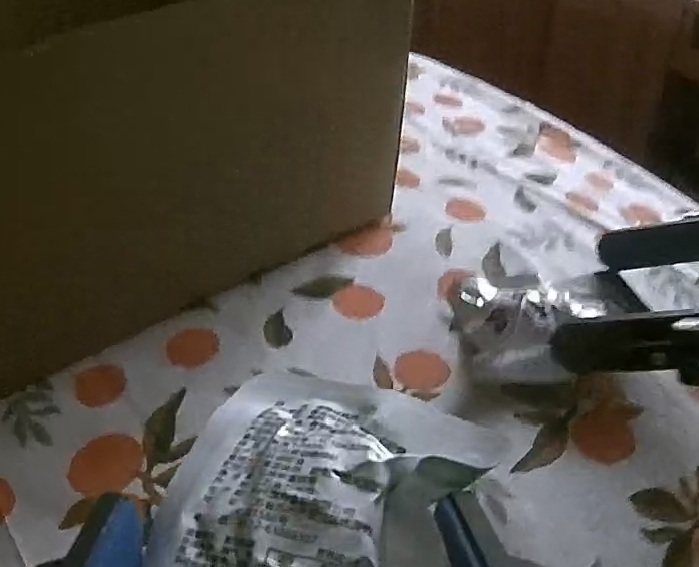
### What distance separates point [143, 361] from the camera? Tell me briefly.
Looks like 8.9 inches.

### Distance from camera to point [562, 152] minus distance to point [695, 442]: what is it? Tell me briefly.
Point [562, 152] is farther by 6.6 inches.

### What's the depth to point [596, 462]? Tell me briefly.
I'd estimate 8.1 inches.

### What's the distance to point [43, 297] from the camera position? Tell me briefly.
Point [43, 297] sits about 7.7 inches away.

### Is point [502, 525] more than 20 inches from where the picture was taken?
no

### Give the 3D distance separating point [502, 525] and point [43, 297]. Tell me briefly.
Somewhere around 6.8 inches.

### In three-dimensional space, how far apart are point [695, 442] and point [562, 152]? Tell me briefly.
That's roughly 8.7 inches.

